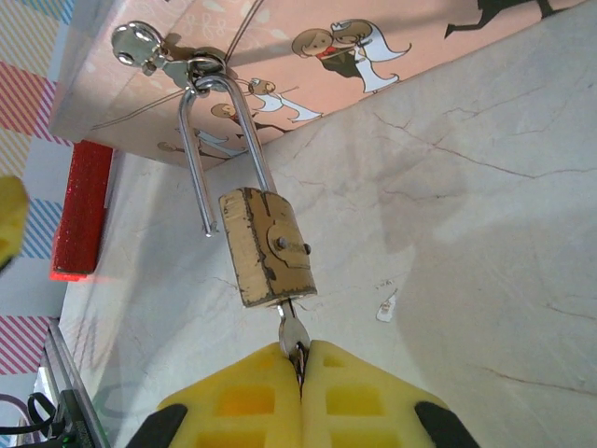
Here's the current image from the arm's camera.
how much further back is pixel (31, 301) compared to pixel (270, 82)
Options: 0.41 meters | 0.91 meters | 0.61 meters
0.41 meters

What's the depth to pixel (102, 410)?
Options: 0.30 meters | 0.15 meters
0.30 meters

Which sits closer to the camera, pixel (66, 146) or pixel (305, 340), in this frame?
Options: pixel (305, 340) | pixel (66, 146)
pixel (305, 340)

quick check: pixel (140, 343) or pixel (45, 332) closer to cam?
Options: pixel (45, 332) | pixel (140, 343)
pixel (140, 343)

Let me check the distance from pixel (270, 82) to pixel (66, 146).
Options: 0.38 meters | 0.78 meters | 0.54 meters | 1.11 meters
0.54 meters

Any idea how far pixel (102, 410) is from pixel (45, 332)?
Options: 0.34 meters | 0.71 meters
0.34 meters

